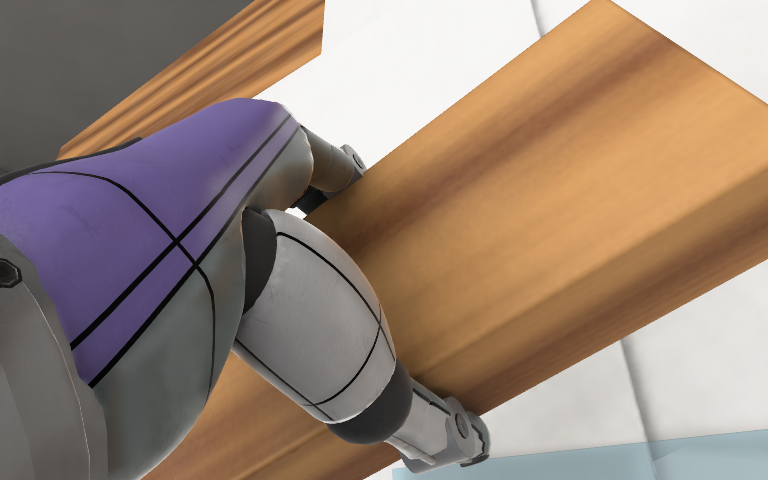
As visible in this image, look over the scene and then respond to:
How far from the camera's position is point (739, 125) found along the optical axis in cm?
11.0

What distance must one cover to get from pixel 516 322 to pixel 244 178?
74 mm

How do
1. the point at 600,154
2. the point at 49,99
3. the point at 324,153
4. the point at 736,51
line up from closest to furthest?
the point at 600,154
the point at 324,153
the point at 736,51
the point at 49,99

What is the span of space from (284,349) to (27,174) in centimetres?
4.9

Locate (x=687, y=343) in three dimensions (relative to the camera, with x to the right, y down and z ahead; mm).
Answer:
(159, 54, 256)

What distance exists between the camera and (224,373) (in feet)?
0.557

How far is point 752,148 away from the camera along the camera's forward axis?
0.106 metres

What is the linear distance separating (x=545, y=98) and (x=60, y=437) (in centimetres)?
14.0

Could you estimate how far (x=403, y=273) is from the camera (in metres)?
0.145

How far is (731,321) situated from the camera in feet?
0.818

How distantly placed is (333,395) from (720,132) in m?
0.104

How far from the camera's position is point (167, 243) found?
6.8cm

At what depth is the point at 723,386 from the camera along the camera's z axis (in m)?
0.240

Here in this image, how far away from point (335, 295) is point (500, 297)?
49 millimetres

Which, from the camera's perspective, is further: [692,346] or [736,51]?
[736,51]

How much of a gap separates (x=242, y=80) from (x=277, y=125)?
0.651 m

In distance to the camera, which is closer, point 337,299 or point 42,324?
point 42,324

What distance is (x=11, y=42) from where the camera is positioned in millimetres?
1516

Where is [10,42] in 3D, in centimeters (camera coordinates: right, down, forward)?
(-115.8, -61.2, 151.6)

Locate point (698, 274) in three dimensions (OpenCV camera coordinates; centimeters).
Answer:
(8.5, 0.9, 13.2)

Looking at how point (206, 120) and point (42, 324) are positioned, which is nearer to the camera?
point (42, 324)

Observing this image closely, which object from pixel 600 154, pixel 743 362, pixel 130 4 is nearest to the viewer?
pixel 600 154

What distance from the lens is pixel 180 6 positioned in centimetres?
141.9
